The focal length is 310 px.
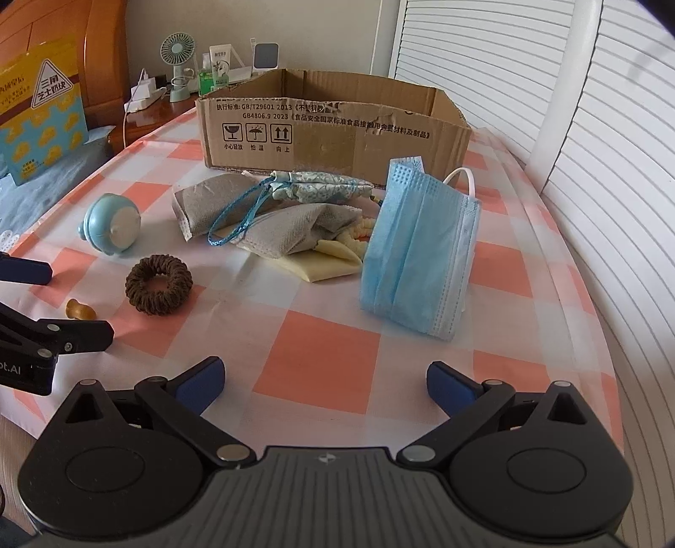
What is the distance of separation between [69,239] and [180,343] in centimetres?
18.6

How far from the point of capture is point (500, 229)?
0.26m

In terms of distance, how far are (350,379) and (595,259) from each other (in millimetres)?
374

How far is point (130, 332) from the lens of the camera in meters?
0.16

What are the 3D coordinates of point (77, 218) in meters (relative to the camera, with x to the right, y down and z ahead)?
(-0.256, -0.073, 0.237)

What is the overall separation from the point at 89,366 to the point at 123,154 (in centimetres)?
31.6

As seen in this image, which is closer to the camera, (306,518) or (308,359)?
(306,518)

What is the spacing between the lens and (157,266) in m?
0.18

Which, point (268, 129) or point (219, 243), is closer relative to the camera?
point (219, 243)

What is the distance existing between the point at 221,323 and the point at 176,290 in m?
0.03

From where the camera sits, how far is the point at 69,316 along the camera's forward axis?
0.15m

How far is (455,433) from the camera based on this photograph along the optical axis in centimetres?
6.2

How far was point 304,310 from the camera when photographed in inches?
7.26

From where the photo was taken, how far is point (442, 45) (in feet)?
1.89

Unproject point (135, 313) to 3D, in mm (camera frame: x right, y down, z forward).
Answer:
(-123, 15, 171)

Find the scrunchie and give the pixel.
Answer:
[158,285]

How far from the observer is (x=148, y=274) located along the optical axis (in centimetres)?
18.2

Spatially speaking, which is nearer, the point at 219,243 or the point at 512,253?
the point at 219,243

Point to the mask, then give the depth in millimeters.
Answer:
[418,257], 170 millimeters
